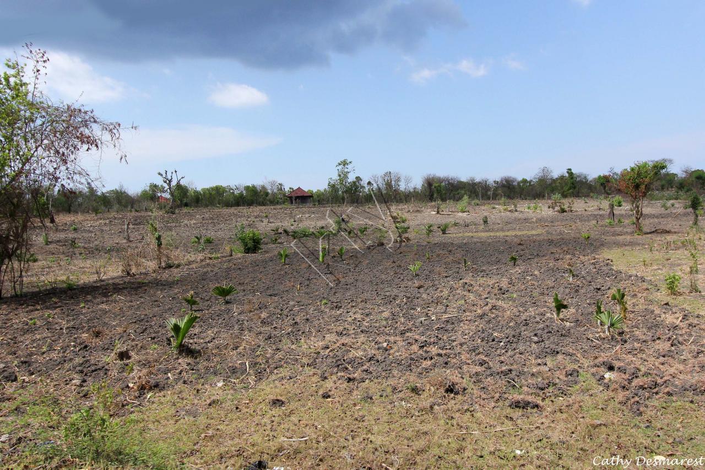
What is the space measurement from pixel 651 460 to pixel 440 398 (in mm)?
1429

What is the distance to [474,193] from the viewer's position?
141 ft

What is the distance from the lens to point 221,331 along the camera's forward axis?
5.30m

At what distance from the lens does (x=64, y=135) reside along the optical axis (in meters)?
7.39

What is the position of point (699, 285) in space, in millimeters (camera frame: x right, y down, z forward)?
(4902, 716, 6121)

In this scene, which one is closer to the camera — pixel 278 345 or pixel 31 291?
pixel 278 345

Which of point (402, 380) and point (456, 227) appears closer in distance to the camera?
point (402, 380)

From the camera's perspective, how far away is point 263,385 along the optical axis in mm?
3918

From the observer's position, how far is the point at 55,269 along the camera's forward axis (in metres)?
10.2

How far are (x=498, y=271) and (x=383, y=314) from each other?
3.05 metres

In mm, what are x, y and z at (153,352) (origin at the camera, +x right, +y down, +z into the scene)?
(-2133, 1257, 4637)

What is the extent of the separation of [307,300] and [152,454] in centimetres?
386

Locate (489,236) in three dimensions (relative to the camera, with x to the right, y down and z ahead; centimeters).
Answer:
(480, 4, 1518)

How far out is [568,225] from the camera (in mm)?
17141

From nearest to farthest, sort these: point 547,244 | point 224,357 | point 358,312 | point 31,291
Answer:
point 224,357 < point 358,312 < point 31,291 < point 547,244

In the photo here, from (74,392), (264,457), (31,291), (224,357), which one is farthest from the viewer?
(31,291)

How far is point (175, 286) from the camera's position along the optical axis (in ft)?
26.0

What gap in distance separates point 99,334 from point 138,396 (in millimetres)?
1797

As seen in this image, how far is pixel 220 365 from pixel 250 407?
3.17ft

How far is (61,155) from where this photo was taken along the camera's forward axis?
739 cm

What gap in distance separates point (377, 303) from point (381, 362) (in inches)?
80.4

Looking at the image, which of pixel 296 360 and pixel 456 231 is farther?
pixel 456 231

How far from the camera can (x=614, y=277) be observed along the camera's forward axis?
6883 mm
